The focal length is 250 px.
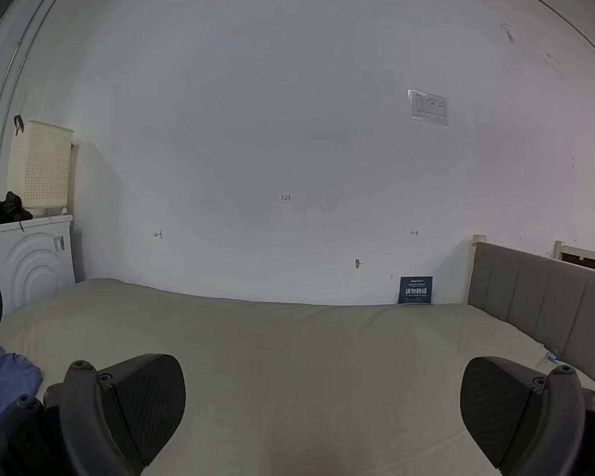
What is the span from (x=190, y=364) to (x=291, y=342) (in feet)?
1.038

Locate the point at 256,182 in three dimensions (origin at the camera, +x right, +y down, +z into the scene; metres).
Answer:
(-0.186, -0.248, 1.090)

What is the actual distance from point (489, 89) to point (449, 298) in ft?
4.049

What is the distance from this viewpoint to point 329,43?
0.990 metres

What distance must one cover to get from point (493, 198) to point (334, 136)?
91.7 centimetres

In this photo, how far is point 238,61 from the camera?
102.2 centimetres

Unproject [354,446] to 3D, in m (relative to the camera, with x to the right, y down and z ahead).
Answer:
(0.090, 0.381, 0.339)

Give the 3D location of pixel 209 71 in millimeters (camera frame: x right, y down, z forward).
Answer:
(-469, -829, 1034)

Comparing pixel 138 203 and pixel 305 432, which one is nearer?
pixel 305 432

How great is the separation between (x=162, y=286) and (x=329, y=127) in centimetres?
113.3

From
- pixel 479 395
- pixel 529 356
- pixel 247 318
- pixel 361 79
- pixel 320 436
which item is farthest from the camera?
pixel 361 79

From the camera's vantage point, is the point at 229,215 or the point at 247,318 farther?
the point at 229,215

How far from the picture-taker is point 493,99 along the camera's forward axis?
0.968m

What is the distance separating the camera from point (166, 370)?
73mm

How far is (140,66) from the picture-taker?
1.036 meters

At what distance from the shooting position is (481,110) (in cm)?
98.5

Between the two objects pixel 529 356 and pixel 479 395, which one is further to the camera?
pixel 529 356

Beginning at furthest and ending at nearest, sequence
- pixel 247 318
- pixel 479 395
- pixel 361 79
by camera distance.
pixel 361 79, pixel 247 318, pixel 479 395

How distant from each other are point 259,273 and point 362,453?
0.885 meters

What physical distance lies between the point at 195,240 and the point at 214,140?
0.477m

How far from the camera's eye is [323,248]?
3.637ft

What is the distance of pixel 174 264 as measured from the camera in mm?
1147

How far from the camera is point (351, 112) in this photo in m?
1.035
